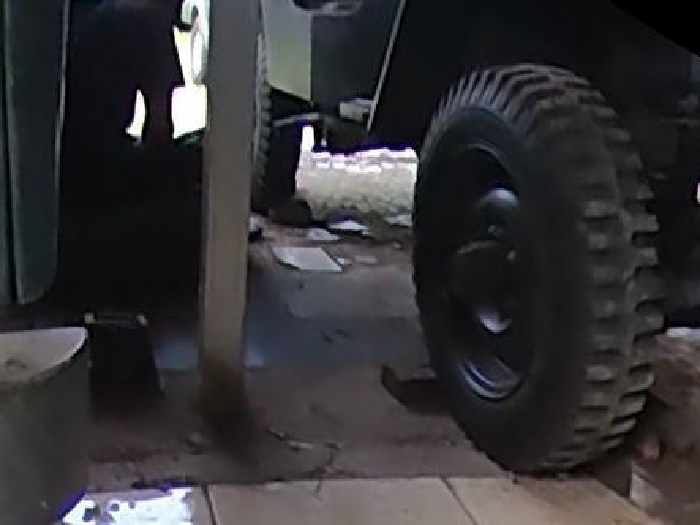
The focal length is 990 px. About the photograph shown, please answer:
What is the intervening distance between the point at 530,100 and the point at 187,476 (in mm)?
790

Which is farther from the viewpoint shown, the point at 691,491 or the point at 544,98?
the point at 691,491

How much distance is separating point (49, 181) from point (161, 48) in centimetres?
159.9

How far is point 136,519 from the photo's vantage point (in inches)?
57.31

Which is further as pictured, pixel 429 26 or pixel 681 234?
pixel 429 26

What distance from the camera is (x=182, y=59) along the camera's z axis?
226.5cm

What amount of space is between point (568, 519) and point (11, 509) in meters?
1.248

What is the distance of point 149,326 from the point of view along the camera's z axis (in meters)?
1.813

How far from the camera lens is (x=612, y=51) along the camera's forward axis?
5.930 ft

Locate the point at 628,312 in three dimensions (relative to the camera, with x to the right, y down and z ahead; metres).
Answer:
(0.393, 0.070, 1.412)

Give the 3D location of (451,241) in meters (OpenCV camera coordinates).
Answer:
(0.185, -0.039, 1.817)

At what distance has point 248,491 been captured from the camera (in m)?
1.575

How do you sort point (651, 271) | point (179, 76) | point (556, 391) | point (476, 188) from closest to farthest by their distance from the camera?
point (651, 271) → point (556, 391) → point (476, 188) → point (179, 76)

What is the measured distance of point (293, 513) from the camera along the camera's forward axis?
153.7cm

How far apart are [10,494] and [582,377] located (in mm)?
1046

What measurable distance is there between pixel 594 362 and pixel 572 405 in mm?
80

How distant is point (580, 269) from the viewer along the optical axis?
4.693ft

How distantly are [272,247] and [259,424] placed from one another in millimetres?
1174

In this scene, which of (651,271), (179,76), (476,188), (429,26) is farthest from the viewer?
(179,76)

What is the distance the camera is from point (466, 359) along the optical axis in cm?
179.2

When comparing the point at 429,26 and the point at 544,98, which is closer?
the point at 544,98

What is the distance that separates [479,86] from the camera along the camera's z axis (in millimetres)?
1585

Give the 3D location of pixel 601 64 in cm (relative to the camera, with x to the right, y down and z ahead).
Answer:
(46.2, -36.5, 183.5)
